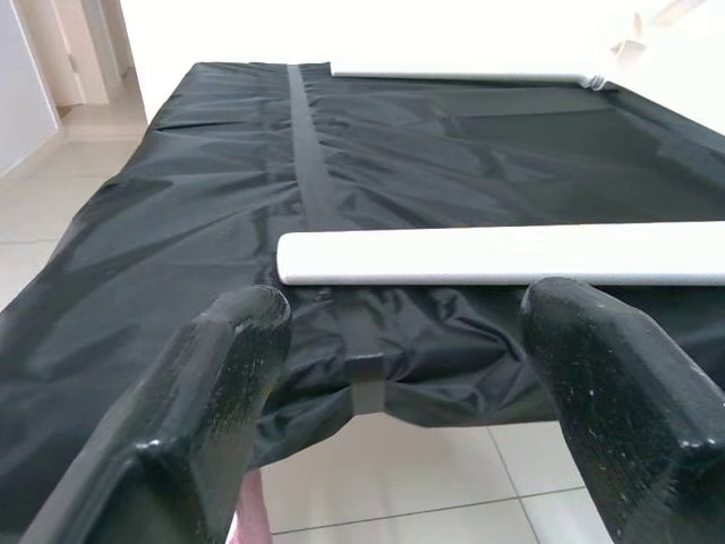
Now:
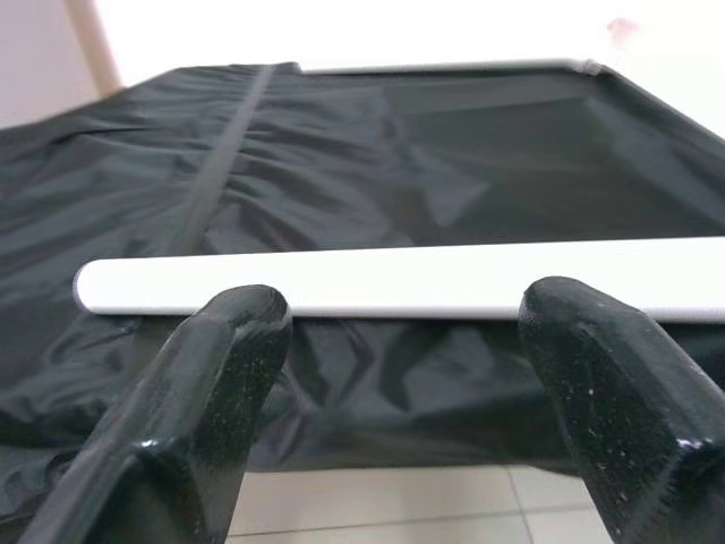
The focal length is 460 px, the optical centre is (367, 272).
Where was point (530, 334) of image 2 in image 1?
on the gripper
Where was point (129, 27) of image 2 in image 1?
[151, 20]
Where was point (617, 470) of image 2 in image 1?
on the gripper
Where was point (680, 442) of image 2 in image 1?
on the gripper
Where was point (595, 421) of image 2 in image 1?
on the gripper
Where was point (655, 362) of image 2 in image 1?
on the gripper
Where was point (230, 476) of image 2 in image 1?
on the gripper
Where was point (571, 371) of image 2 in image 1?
on the gripper
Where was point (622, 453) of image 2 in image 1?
on the gripper
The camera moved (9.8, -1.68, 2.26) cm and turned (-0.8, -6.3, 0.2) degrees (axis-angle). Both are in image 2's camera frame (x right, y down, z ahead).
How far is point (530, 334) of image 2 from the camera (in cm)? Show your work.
Same point in image 1: it moves with the camera, so can't triangulate
Estimated depth ≈ 9.6 cm
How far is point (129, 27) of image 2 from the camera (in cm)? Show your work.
Same point in image 1: (151, 20)
Lens distortion: small
Corrected for the turn = (151, 20) rotated by (0.8, 6.3, -0.2) degrees = (208, 24)
Parallax in x = 208 - 129 = 79 px
Pixels from centre = 208 - 367 = -159 px
Depth = (focal length · move right - pixels from centre · move ahead) / parallax = (460 · 9.8 - (-159) · 2.26) / 79 = (4508 - (-359.34)) / 79 = 4867.34 / 79 = 61.6 cm
